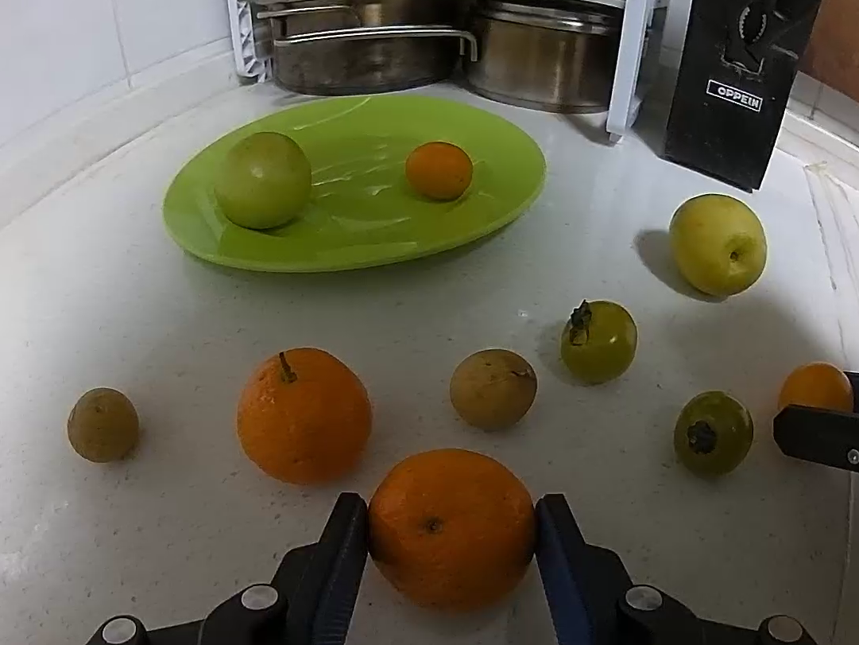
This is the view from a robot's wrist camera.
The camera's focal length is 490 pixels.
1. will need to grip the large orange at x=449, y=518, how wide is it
About 3.8cm.
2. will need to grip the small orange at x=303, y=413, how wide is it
About 3.9cm.
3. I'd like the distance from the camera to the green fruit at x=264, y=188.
About 20.3cm.
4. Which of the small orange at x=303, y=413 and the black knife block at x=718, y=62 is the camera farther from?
The black knife block.
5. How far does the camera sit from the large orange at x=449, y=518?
About 10.4cm.
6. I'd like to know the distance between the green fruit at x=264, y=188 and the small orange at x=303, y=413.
About 13.3cm.
